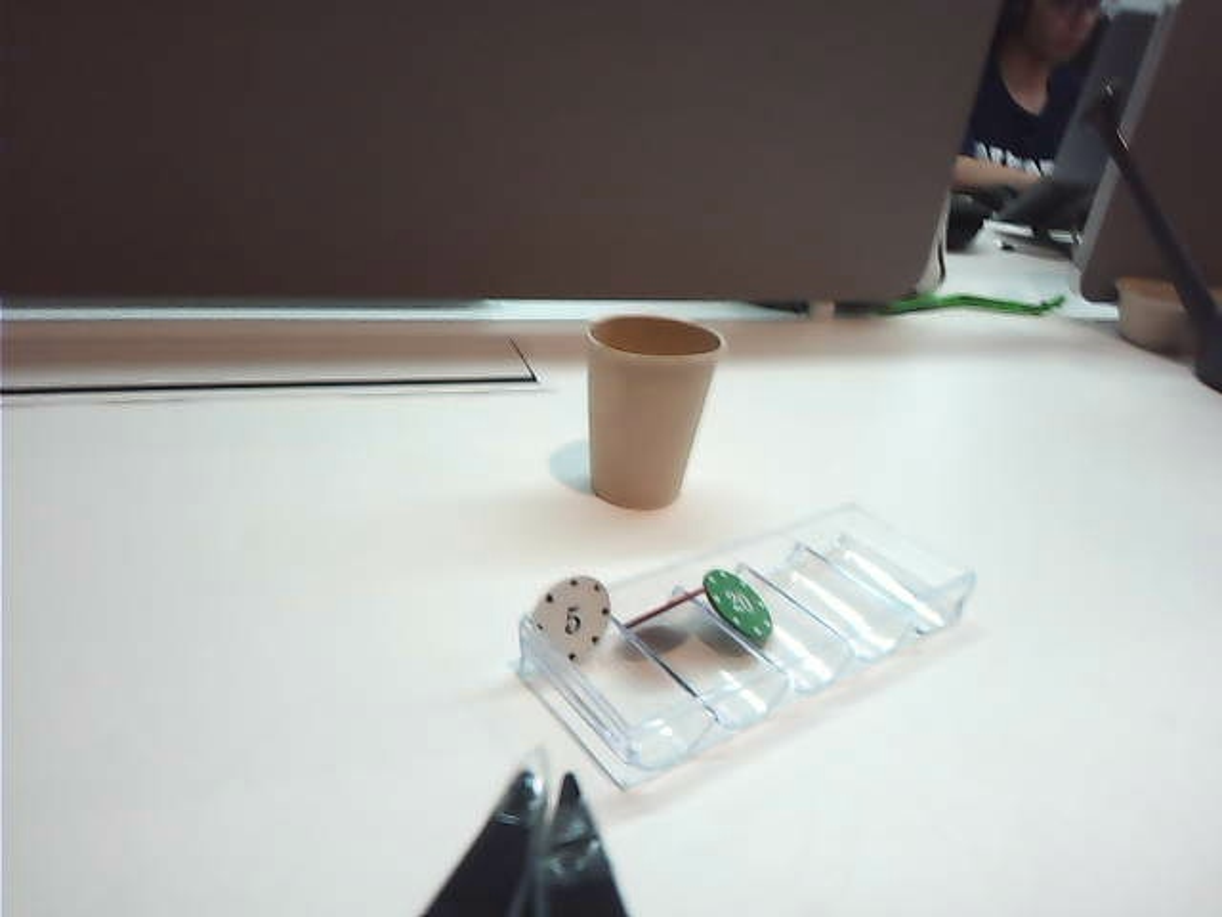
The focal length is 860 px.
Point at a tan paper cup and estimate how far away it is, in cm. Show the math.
Location: (650, 409)
Edge pixels: (655, 316), (655, 509)
Size in the image = 509 - 316 = 193 px
Physical size ≈ 10.9 cm
Distance from the camera = focal length × physical size / size in the image = 860 × 10.9 / 193 = 48.6 cm
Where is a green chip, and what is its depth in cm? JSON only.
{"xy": [739, 604], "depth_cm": 37.9}
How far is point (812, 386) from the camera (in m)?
0.68
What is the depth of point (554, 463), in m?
0.51
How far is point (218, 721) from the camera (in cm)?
30.9
